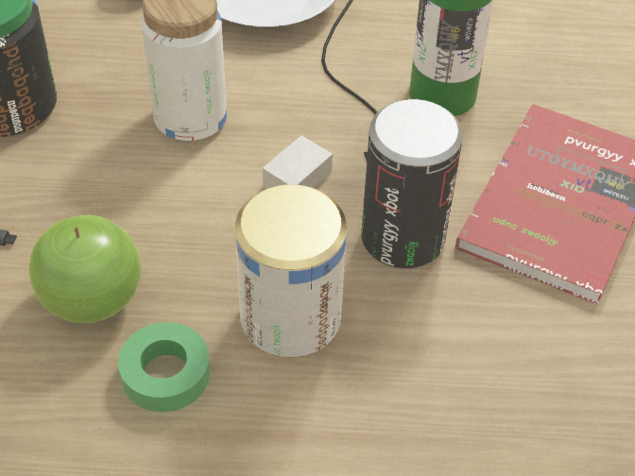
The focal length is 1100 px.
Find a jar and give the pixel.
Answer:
[185, 66]

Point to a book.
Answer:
(560, 202)

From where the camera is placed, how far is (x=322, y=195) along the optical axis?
74.6 centimetres

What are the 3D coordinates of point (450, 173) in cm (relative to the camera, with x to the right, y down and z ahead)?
(9.4, -4.6, 77.5)

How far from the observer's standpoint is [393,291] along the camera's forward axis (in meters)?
0.832

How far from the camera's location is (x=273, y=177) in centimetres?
88.0

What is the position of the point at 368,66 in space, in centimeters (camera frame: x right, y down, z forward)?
(4.7, -15.5, 99.5)

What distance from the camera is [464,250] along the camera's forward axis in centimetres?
85.8

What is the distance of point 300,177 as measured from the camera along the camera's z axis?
877 millimetres

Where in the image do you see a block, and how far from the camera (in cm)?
(299,165), 88.5 cm

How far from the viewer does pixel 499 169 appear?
897mm

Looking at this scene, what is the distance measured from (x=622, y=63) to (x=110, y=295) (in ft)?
1.723

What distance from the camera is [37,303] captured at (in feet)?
2.687

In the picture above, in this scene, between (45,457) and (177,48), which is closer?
(45,457)

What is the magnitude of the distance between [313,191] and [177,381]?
15.9 centimetres

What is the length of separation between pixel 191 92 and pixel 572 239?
0.322 metres

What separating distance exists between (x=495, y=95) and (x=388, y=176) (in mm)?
245

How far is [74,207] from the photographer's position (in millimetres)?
880

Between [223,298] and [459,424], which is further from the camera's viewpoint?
[223,298]

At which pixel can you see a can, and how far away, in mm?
(409,182), 768 mm
